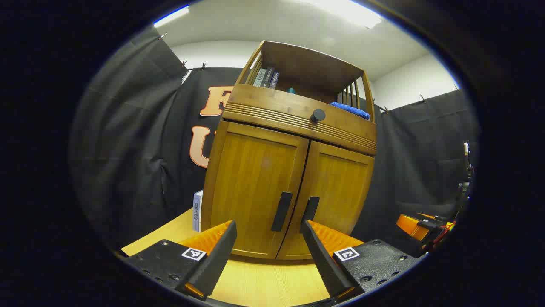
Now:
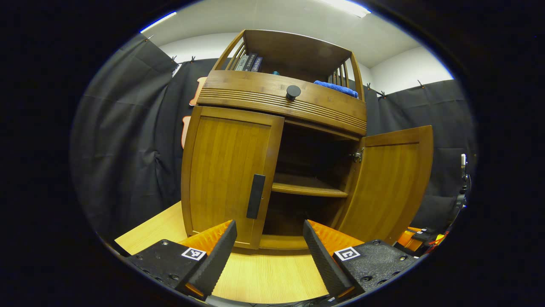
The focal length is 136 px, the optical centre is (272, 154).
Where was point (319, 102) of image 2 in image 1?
[338, 125]
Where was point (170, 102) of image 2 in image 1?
[179, 109]
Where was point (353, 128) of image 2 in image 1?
[365, 149]
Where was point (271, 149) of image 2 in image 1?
[295, 167]
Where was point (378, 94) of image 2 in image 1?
[381, 110]
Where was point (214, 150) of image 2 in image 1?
[241, 167]
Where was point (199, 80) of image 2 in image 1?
[210, 89]
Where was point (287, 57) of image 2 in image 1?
[301, 74]
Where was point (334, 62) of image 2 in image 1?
[346, 80]
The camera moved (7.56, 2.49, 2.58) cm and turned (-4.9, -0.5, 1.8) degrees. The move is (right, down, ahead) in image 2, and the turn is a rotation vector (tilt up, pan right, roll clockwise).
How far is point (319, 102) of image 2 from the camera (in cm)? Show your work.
Match in image 1: (338, 125)
Lens distortion: too large to triangulate
Depth by eye ≈ 35.1 cm
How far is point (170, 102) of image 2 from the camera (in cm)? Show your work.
Match in image 1: (179, 109)
Lens distortion: too large to triangulate
Depth by eye ≈ 80.5 cm
